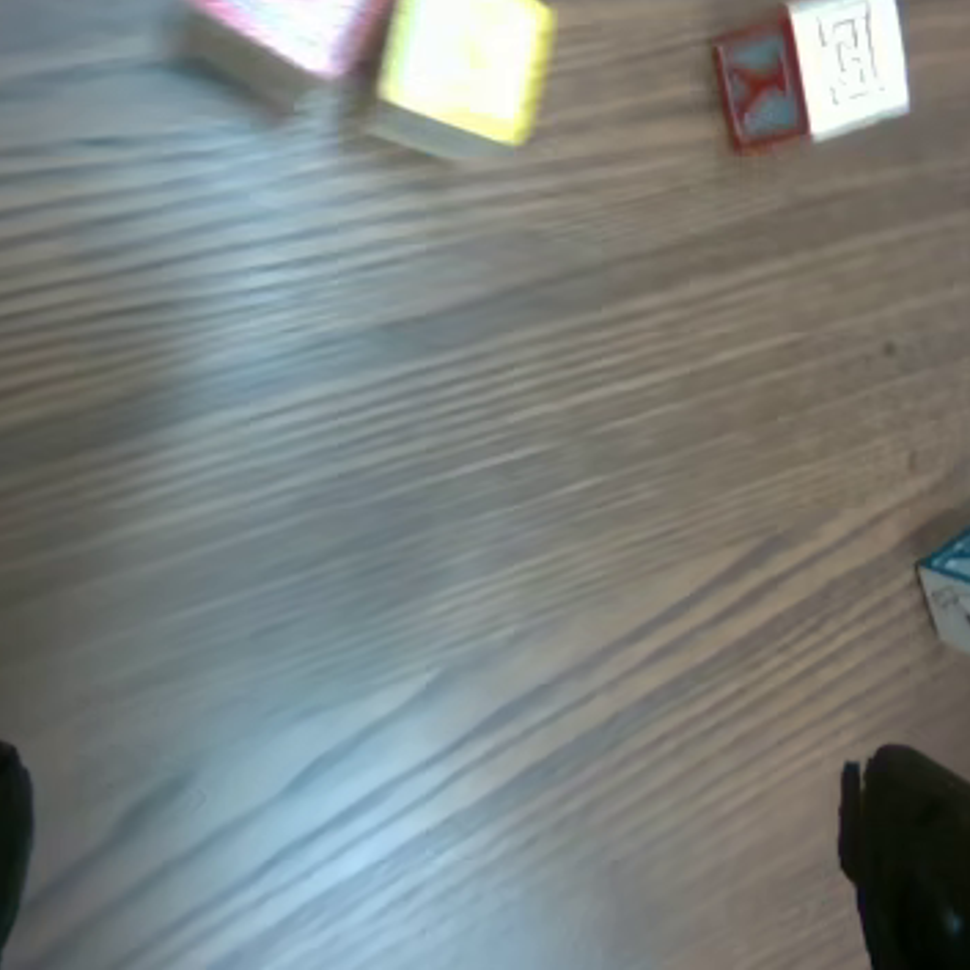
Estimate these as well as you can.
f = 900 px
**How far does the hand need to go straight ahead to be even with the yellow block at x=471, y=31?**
roughly 12.9 centimeters

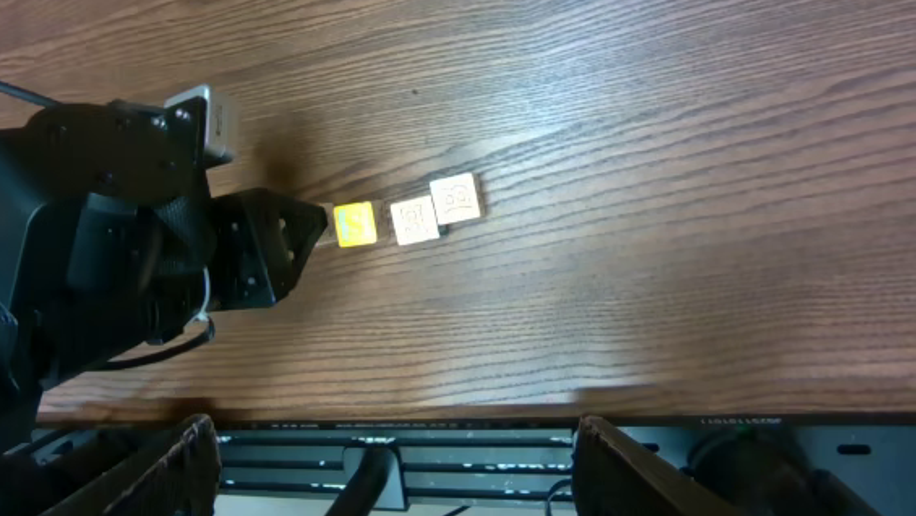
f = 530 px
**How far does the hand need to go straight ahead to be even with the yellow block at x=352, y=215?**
roughly 28.6 centimeters

